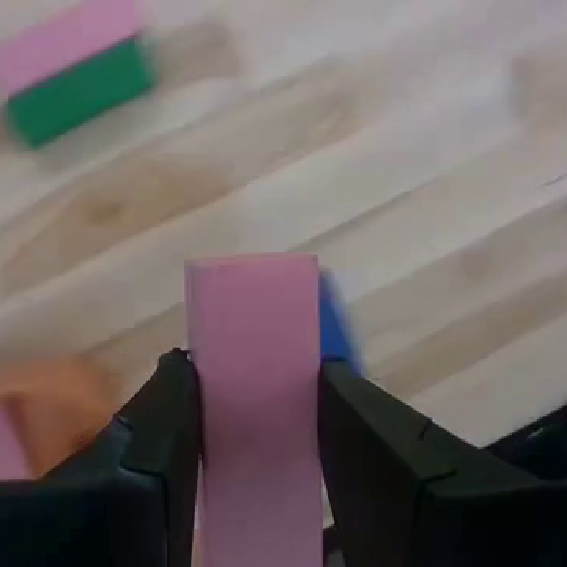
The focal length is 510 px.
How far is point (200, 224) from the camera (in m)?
0.281
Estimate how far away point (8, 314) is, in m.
0.278
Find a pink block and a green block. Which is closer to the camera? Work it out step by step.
Pink block: pixel (252, 292), depth ~ 9.6 cm
Green block: pixel (109, 79), depth ~ 24.4 cm
Compare the depths: 9.6 < 24.4
Closer: pink block
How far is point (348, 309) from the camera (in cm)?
30.5
